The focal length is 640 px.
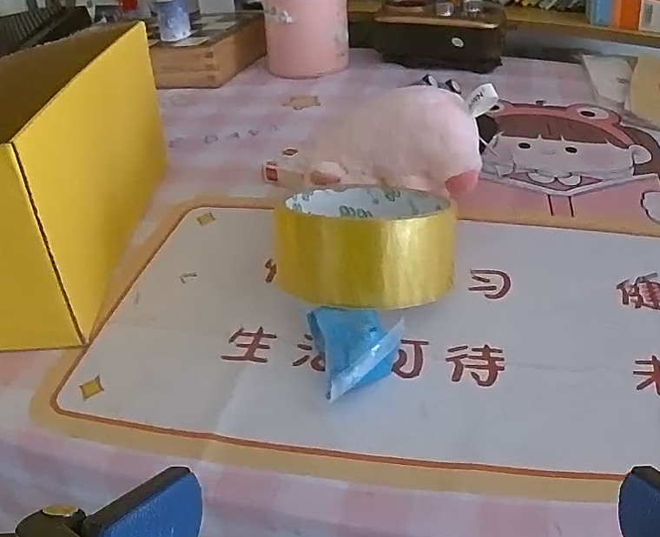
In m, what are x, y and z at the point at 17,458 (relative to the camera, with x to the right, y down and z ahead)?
(-0.157, 0.090, 0.286)

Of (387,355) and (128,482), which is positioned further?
(387,355)

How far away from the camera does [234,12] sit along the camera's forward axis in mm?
744

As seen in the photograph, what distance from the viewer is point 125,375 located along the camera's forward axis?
1.028ft

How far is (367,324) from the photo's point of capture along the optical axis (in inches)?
11.61

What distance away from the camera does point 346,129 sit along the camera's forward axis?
1.231 feet

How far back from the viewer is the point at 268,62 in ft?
2.230

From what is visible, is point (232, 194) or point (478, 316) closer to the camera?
point (478, 316)

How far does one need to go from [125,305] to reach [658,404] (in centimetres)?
28.7

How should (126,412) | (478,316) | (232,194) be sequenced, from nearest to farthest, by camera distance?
(126,412) < (478,316) < (232,194)

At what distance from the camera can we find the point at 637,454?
9.65 inches

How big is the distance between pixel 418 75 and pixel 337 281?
1.317 ft

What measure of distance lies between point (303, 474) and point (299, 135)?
0.339 metres

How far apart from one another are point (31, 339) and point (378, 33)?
0.483 m

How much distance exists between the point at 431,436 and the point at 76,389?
177mm

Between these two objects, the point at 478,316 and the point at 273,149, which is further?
the point at 273,149

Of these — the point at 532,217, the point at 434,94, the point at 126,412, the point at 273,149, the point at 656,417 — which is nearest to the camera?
the point at 656,417

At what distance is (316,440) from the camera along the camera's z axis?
0.892 ft

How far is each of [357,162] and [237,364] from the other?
0.133 m

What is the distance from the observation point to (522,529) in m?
0.224

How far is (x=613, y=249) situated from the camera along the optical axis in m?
0.368

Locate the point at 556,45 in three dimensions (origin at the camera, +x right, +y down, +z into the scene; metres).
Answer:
(0.260, -0.268, 0.704)

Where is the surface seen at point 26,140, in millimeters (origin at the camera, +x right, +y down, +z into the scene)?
(-143, -61, 277)
